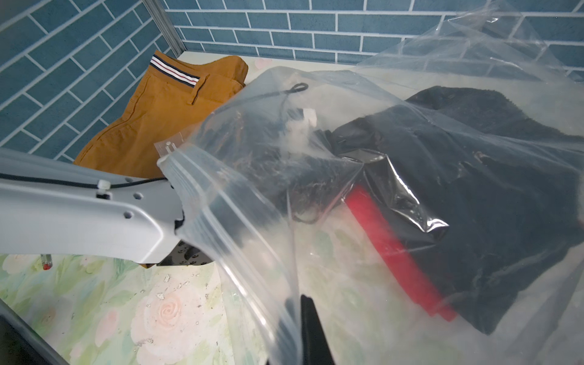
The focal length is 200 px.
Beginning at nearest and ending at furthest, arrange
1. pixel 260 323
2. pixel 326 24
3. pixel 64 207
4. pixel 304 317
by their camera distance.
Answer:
pixel 304 317, pixel 260 323, pixel 64 207, pixel 326 24

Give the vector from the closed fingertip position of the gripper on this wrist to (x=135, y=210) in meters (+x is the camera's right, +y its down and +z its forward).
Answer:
(-0.121, -0.035, 0.059)

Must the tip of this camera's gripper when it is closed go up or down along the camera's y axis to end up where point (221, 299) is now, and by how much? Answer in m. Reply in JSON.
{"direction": "down", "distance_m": 0.104}

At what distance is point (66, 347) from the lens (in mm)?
312

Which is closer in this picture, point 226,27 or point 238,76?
point 238,76

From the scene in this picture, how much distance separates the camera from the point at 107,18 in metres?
0.537

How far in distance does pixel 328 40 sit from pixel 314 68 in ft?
0.225

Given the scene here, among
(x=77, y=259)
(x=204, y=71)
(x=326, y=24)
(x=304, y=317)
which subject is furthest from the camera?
(x=326, y=24)

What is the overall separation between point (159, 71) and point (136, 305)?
1.202 ft

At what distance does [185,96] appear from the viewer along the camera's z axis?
1.085 ft

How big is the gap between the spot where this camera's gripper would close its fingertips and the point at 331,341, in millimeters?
194

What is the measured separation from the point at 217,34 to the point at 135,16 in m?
0.226

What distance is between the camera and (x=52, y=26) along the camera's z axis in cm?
45.8

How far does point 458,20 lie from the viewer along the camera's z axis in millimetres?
391

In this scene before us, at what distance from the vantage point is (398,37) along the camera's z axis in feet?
1.499

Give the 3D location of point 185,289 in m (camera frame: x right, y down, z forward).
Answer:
(-0.172, 0.148, 0.323)

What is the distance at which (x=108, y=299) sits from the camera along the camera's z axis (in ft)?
1.099

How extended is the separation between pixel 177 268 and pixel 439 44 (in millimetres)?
650

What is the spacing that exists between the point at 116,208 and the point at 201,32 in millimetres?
711

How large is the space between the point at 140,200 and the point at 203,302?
8.42 inches

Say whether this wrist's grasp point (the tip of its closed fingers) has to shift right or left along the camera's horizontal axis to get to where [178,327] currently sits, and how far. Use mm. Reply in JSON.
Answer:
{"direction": "left", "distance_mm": 172}

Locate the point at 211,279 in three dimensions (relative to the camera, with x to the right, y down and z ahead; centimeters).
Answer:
(-13.1, 13.4, 32.4)

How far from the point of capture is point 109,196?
0.503ft

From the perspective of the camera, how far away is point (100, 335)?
12.27 inches

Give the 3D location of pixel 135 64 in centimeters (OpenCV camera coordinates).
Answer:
(-48.0, -35.2, 61.9)

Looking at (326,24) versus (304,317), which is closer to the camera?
(304,317)

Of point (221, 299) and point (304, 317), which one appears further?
point (221, 299)
